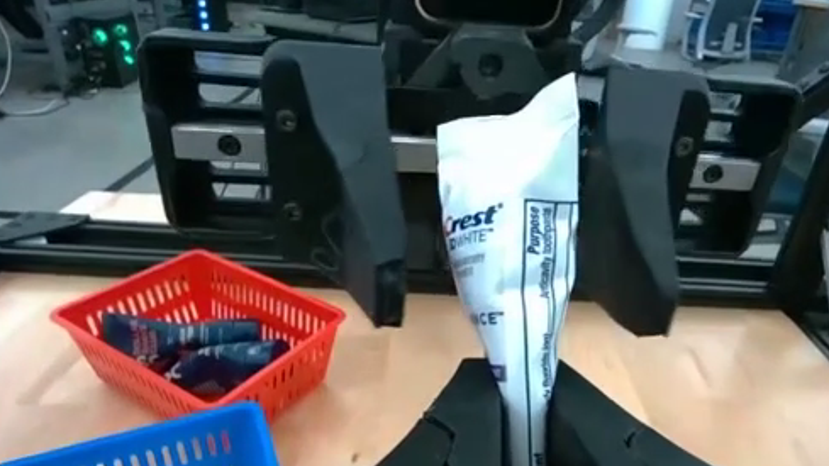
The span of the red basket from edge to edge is 158 millimetres.
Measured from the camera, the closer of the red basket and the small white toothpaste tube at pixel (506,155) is the small white toothpaste tube.
